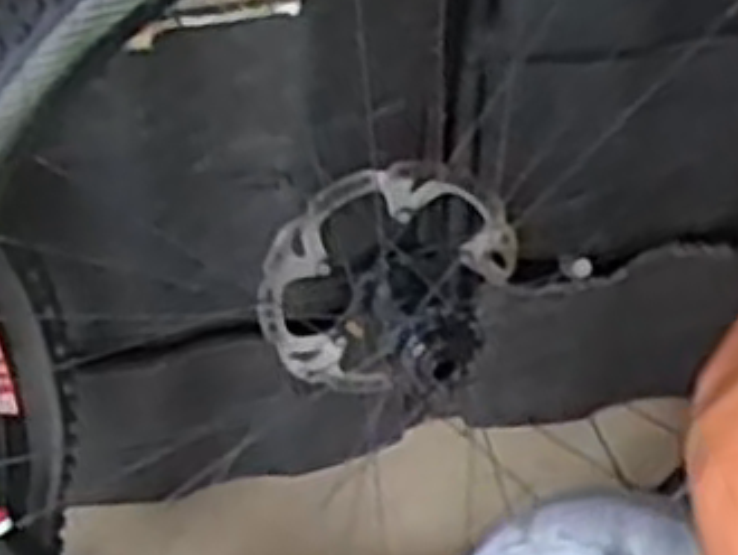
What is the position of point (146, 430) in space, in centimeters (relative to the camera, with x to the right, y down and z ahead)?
(-17.0, 11.7, 114.1)

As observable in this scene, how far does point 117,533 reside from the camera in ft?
3.823

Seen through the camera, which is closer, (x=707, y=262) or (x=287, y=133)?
(x=287, y=133)

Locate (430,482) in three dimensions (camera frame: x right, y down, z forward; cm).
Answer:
(5.0, 16.7, 124.4)

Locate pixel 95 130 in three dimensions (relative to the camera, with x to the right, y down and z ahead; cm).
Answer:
(-16.7, -8.9, 89.2)

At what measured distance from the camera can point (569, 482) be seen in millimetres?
1256

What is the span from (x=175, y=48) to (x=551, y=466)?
1.834ft

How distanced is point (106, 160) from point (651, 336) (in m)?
0.548

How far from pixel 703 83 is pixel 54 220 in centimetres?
42.8

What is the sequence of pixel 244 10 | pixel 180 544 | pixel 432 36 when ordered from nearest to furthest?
pixel 244 10 → pixel 432 36 → pixel 180 544

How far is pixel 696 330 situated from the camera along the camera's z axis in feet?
4.226

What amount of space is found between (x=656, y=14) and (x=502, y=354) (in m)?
0.369

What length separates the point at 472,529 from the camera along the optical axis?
48.58 inches

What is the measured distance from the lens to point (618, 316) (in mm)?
1245

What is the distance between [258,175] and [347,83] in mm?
118

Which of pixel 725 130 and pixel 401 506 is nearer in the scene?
pixel 725 130

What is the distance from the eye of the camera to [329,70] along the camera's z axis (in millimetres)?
929

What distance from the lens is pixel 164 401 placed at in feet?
3.687

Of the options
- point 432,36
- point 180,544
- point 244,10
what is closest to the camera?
point 244,10

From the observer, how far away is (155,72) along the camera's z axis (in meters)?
0.867

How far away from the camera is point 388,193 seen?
0.948 meters

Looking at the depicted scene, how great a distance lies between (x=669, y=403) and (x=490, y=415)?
0.152 m
